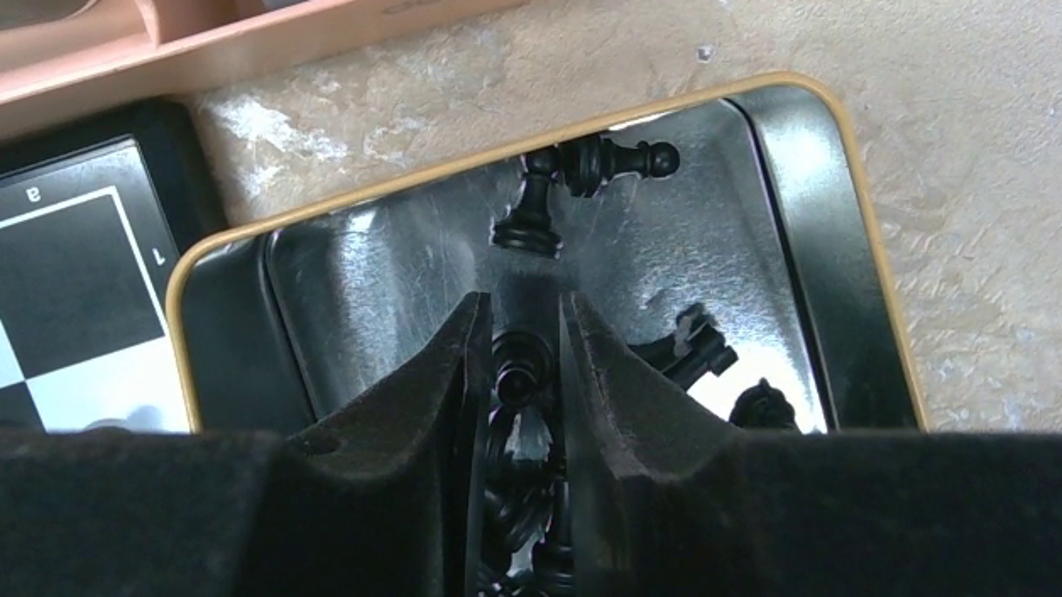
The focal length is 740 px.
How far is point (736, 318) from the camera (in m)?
0.167
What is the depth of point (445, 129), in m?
0.165
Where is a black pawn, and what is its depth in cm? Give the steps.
Position in the image: (596, 159)
Endpoints: (564, 173), (670, 145)
Size in the image = sqrt((670 - 564)**2 + (173 - 145)**2) = 110 px
Real size ~ 2.4 cm
Distance = focal length * real size / size in the image = 740 * 2.4 / 110 = 16.1 cm
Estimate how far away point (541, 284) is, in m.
0.166
